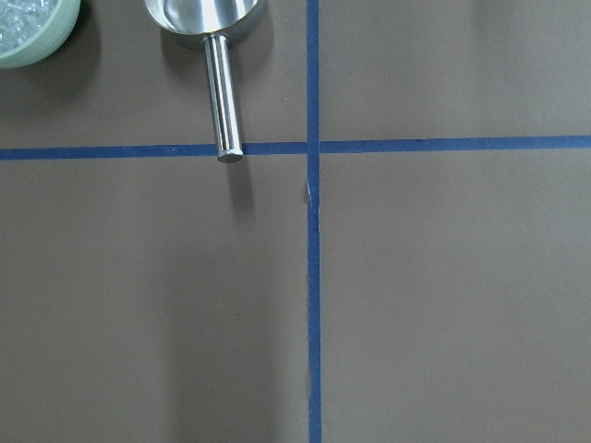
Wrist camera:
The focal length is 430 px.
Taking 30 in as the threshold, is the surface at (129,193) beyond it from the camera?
No

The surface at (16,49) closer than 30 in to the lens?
Yes

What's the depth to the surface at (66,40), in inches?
14.6

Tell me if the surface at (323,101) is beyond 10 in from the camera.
Yes

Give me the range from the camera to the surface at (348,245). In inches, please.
13.7

